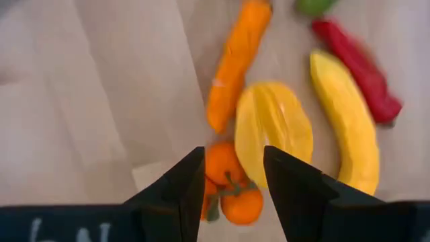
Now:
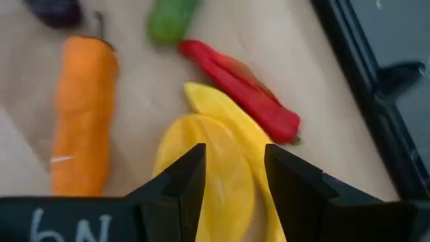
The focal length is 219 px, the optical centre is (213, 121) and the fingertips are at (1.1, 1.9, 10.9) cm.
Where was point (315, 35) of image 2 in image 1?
out of view
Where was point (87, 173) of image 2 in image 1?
[229, 99]
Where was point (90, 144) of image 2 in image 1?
[236, 80]
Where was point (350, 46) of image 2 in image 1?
out of view
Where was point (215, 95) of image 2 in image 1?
[335, 66]
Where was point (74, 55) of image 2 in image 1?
[250, 12]
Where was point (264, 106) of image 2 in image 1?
[375, 87]
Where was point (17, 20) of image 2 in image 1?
out of view
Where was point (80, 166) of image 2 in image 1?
[227, 93]
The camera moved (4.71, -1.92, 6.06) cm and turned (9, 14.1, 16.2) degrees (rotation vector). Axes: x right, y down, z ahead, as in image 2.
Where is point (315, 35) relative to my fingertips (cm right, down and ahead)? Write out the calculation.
Same point in image 1: out of view, so can't triangulate
Depth by eye ≈ 24.0 cm
Right of the camera = (x - centre x) × depth / focal length = (315 - 213) × 24.0 / 219 = 11.2 cm
Down from the camera = (y - centre y) × depth / focal length = (35 - 121) × 24.0 / 219 = -9.4 cm
From the fingertips = (right, down, depth) - fingertips = (11.2, -9.4, 24.0) - (1.1, 1.9, 10.9) = (10.1, -11.3, 13.1) cm
Between the fingers? no
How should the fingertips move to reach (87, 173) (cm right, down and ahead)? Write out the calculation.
Same point in image 1: (229, 99)
Lens distortion: small
With the camera's turn undone = (229, 99) rotated by (-9, -14.1, -16.2) degrees = (173, 137)
Disparity in x = 173 - 87 = 86 px
Pixels from centre = 173 - 213 = -40 px
Depth = (focal length × move right - pixels from centre × move ahead) / disparity = (219 × 4.71 - (-40) × 6.06) / 86 = (1031.49 - (-242.4)) / 86 = 1273.89 / 86 = 14.8 cm
Right of the camera = (x - centre x) × depth / focal length = (87 - 213) × 14.8 / 219 = -8.5 cm
Down from the camera = (y - centre y) × depth / focal length = (173 - 121) × 14.8 / 219 = 3.5 cm
From the fingertips = (right, down, depth) - fingertips = (-8.5, 3.5, 14.8) - (1.1, 1.9, 10.9) = (-9.6, 1.6, 3.9) cm
Between the fingers? no
